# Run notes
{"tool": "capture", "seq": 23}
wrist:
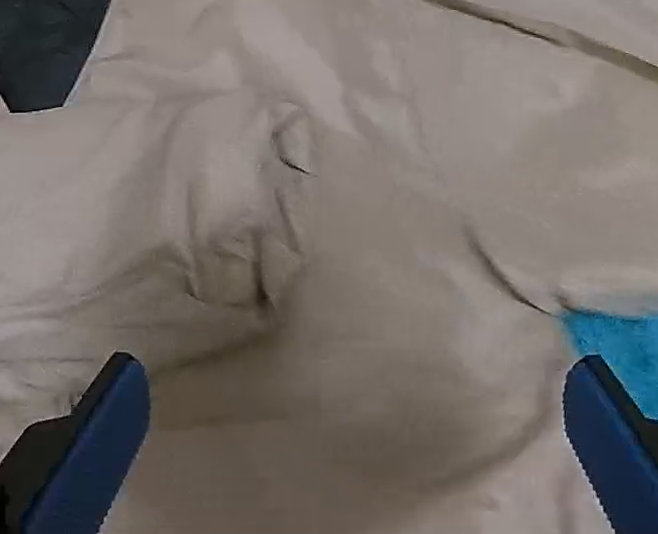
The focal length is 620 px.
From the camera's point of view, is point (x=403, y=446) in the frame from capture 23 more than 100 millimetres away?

Yes

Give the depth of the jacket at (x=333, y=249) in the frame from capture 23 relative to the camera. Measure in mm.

Roughly 260 millimetres

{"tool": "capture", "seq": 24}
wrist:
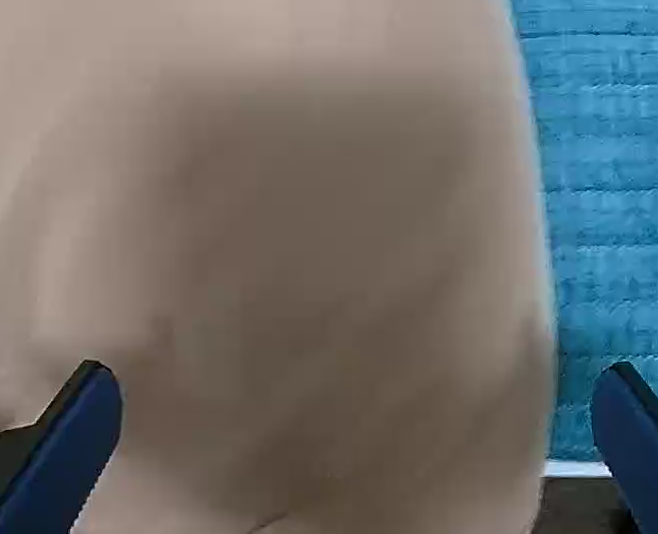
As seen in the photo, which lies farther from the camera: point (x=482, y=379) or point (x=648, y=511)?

Point (x=482, y=379)

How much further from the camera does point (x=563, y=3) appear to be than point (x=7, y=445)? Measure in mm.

Roughly 94 millimetres

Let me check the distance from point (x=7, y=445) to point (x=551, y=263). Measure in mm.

Roughly 153 millimetres

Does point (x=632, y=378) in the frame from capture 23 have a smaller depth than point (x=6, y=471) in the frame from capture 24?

No

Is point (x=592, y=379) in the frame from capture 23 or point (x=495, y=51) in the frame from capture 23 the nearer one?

Point (x=592, y=379) in the frame from capture 23

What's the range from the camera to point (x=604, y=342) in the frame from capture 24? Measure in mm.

Roughly 171 millimetres

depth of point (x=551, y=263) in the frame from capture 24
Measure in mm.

Roughly 179 millimetres

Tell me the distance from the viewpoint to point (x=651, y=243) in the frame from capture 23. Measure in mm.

Roughly 228 millimetres

